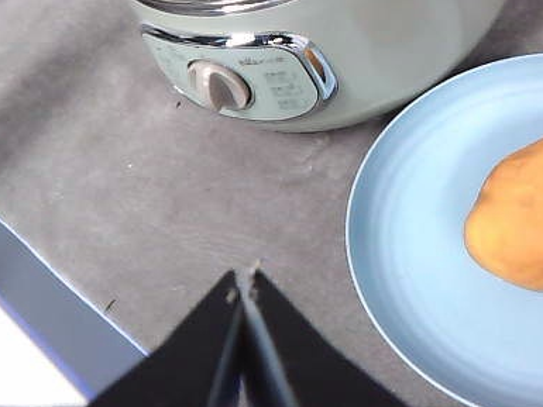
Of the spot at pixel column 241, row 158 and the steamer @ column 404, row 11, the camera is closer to the steamer @ column 404, row 11.
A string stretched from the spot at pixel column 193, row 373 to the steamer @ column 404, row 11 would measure 11 inches.
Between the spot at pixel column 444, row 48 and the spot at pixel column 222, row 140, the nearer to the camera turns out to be the spot at pixel column 444, row 48.
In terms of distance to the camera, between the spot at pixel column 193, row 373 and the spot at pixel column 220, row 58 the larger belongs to the spot at pixel column 220, row 58.
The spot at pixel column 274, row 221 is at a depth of 16 inches.
